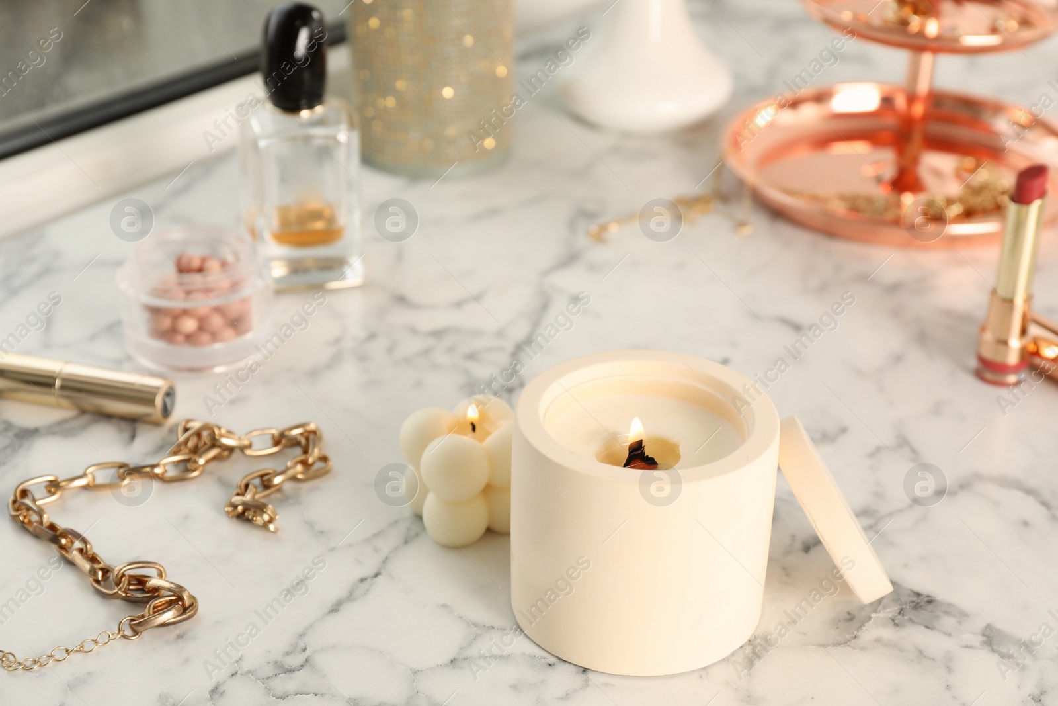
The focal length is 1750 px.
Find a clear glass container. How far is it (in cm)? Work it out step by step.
Location: (304, 194)
Opposite edges: (293, 113), (317, 287)
Size in pixels = √((317 - 293)² + (287 - 113)²) = 176 px
True size ≈ 7.7 cm
Depth = focal length · true size / size in pixels = 1750 · 7.7 / 176 = 76.6 cm
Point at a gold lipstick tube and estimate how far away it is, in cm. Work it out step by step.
Location: (1012, 298)
Opposite edges: (997, 383), (1029, 203)
Size in pixels = √((1029 - 997)² + (383 - 203)²) = 183 px
True size ≈ 7.3 cm
Depth = focal length · true size / size in pixels = 1750 · 7.3 / 183 = 69.8 cm
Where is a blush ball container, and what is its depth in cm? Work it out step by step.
Location: (194, 300)
Opposite edges: (122, 312), (270, 286)
Size in pixels = √((270 - 122)² + (312 - 286)²) = 150 px
True size ≈ 6.1 cm
Depth = focal length · true size / size in pixels = 1750 · 6.1 / 150 = 71.2 cm
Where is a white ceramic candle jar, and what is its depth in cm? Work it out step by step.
Location: (657, 522)
Opposite edges: (511, 529), (838, 493)
Size in pixels = √((838 - 511)² + (529 - 493)²) = 329 px
True size ≈ 10.5 cm
Depth = focal length · true size / size in pixels = 1750 · 10.5 / 329 = 55.9 cm
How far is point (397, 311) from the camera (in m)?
0.76
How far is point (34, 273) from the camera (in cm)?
77.2
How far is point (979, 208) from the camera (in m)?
0.82
